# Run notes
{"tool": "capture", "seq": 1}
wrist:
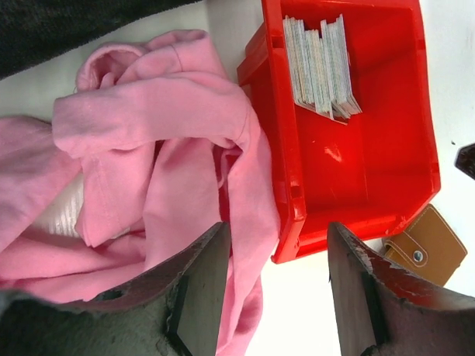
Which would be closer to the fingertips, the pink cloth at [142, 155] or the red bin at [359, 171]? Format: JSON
{"value": "pink cloth"}
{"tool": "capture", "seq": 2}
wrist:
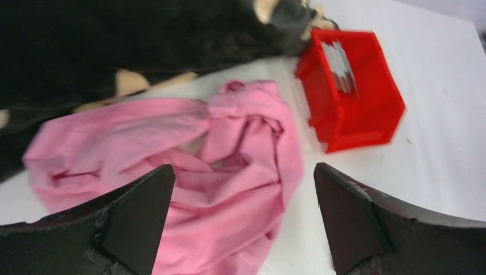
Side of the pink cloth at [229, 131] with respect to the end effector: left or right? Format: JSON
{"value": "left"}
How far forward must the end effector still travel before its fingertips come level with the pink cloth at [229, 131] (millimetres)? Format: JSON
{"value_mm": 120}
